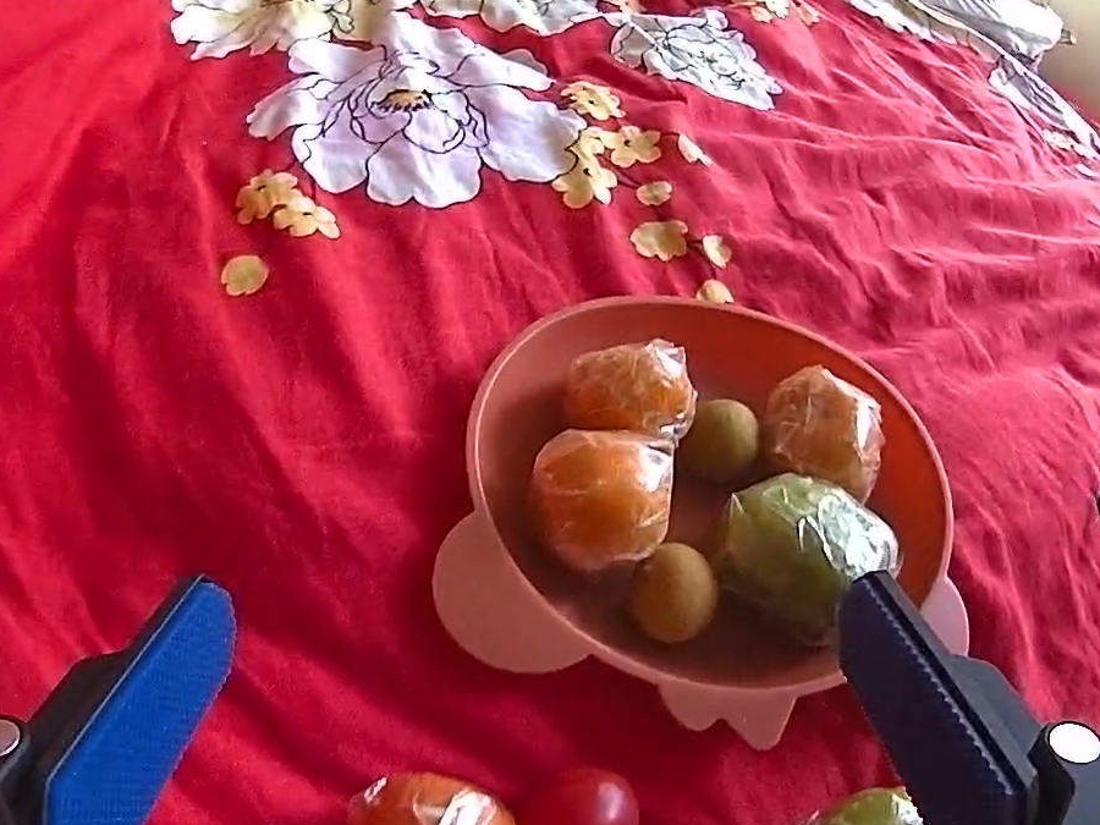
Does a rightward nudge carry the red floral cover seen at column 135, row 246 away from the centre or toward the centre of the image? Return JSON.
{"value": "toward the centre"}
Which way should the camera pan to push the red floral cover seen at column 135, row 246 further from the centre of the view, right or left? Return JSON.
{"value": "right"}
